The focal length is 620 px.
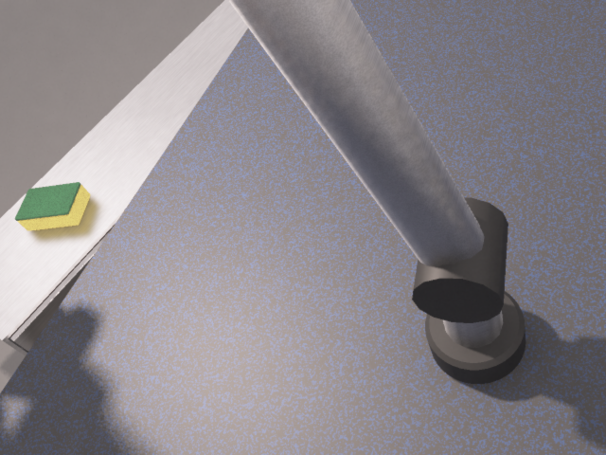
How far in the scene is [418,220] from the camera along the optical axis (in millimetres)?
361

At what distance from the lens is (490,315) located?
0.411 meters

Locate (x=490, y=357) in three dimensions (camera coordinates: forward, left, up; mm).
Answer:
(468, -143, -99)

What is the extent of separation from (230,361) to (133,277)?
169mm

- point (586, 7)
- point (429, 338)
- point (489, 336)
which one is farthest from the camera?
point (586, 7)

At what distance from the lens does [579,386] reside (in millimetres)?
469

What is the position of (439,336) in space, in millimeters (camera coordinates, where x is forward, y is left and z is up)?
(492, -109, -86)

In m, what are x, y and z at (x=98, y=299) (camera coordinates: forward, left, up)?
(0.679, 0.218, -0.076)

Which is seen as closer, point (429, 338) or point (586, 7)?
point (429, 338)

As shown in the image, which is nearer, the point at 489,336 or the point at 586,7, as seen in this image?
the point at 489,336

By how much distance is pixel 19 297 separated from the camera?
1.106m

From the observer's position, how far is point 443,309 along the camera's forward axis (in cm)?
41.9

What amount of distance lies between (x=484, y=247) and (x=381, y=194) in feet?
0.300

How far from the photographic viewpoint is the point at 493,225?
411 mm

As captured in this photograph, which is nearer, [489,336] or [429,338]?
[489,336]

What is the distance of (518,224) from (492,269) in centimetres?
19.8

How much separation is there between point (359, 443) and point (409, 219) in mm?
223

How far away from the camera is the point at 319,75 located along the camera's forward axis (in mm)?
289

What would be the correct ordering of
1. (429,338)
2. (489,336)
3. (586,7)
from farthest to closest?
(586,7)
(429,338)
(489,336)

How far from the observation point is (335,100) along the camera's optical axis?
29.9 cm

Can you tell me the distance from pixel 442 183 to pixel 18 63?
8.382 feet

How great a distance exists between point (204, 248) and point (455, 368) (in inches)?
12.18

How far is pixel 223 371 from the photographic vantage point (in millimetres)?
576
